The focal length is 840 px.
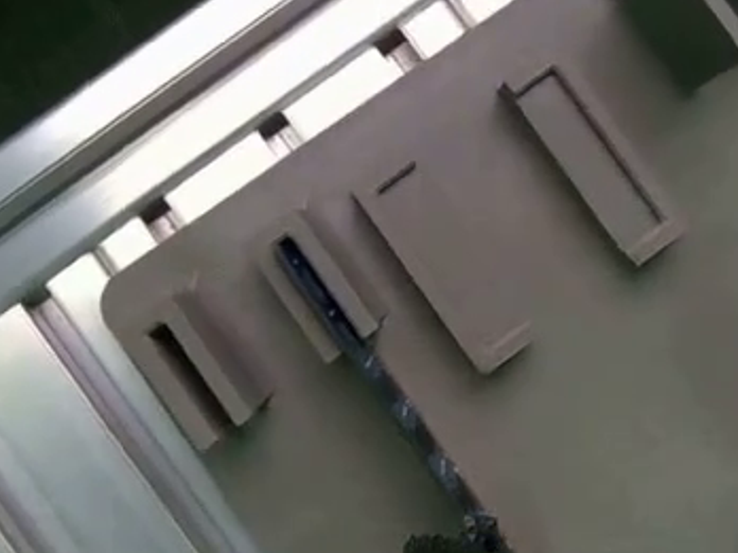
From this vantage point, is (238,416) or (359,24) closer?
(238,416)

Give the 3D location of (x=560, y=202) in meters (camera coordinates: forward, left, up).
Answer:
(0.221, -0.051, 0.020)

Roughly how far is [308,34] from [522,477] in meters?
0.132

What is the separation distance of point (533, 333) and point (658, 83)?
0.075 m

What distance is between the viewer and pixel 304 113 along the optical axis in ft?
0.744

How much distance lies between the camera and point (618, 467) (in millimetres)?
223

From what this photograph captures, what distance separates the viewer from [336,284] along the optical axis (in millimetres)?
197

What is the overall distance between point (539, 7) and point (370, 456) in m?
0.128

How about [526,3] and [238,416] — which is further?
[526,3]

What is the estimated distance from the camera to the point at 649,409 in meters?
0.222

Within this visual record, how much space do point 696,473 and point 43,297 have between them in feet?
0.595

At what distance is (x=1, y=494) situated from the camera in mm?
230

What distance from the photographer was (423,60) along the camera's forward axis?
0.228 meters

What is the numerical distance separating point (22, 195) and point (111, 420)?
65mm

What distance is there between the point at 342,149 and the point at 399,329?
5.0cm

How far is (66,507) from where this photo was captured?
0.754ft

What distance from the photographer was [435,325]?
0.222 meters

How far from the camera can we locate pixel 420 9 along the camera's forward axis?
0.227m

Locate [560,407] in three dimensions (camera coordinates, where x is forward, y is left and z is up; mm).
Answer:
(223, -51, -34)

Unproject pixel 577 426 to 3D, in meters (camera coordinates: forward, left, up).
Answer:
(0.223, -0.055, -0.039)
